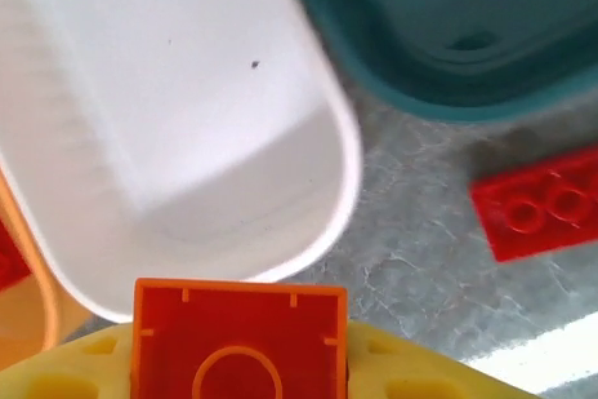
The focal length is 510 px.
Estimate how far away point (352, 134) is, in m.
0.174
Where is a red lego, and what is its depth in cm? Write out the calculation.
Pixel: (588, 195)
Edges: (559, 158), (581, 243)
Apparent span = sqrt((581 - 559)**2 + (243 - 158)**2) = 88 px
Actual span ~ 3.4 cm
Depth = focal length * actual span / apparent span = 510 * 3.4 / 88 = 19.7 cm
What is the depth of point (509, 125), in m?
0.213
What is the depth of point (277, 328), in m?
0.070
